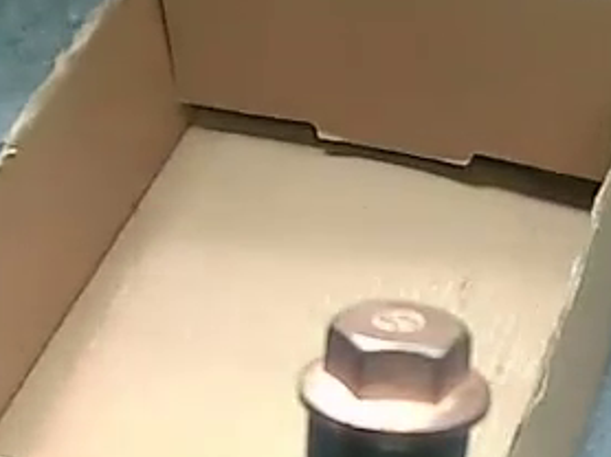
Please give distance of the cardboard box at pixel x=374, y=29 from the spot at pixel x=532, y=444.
Around 12.8 centimetres.
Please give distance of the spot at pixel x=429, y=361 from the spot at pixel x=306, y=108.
Around 20.1 centimetres.
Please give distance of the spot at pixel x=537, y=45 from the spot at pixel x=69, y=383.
Around 15.4 centimetres.
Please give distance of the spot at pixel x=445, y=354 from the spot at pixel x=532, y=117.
Around 16.9 centimetres.
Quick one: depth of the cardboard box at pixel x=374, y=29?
Around 27.0 centimetres.
